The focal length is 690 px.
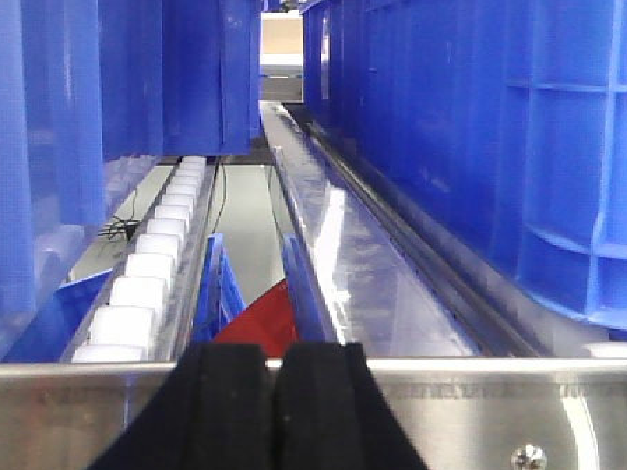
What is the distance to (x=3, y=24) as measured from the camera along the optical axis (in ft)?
0.667

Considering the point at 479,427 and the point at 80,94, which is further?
the point at 80,94

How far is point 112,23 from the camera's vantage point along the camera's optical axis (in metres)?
0.416

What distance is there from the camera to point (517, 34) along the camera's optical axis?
281 millimetres

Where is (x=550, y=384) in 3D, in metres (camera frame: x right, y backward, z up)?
(0.064, -0.196, -0.040)

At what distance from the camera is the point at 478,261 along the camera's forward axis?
1.137ft

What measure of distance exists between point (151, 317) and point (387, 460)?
21.0 cm

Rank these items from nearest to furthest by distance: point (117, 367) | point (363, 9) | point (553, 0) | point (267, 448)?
point (267, 448) < point (117, 367) < point (553, 0) < point (363, 9)

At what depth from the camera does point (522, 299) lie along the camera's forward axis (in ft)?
0.983

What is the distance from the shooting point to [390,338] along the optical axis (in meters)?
0.243

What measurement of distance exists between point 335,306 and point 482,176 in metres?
0.105

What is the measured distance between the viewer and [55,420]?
0.605 ft

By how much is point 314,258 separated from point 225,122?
335 millimetres

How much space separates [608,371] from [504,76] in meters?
0.144

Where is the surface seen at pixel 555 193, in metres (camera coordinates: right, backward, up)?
(0.090, -0.267, 0.016)

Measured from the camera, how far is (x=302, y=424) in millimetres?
88

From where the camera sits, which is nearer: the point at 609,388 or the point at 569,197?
the point at 609,388
